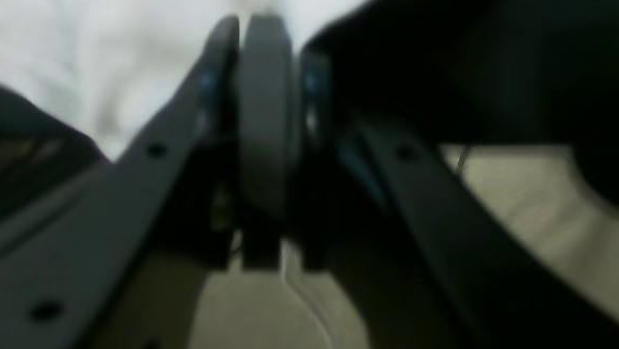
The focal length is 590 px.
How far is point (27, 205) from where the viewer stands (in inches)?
13.48

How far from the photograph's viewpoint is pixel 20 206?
34.2 cm

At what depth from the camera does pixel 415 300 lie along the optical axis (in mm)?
72

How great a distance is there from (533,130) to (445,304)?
81 mm

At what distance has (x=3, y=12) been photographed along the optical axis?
146 mm

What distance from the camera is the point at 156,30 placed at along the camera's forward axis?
0.13 meters

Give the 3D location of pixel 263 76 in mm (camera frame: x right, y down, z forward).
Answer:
(-8, -16, 95)

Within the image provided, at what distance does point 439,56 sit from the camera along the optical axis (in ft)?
0.40

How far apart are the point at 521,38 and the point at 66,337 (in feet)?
0.35

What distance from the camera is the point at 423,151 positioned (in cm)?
8.7

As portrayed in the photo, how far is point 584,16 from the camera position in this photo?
0.12 m

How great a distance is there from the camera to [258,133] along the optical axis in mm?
93

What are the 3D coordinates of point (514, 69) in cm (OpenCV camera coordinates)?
(4.4, -2.3, 12.7)

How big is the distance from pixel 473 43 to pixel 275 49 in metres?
0.05

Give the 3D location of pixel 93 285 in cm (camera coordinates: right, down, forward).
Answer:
(-2.2, 1.1, 6.0)
